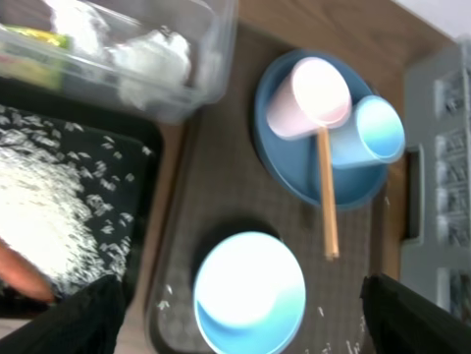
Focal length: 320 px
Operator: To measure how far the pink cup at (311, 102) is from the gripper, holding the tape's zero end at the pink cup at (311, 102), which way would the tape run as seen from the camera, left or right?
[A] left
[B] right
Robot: A
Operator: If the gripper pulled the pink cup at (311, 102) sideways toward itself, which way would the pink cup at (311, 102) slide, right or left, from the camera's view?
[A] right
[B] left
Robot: B
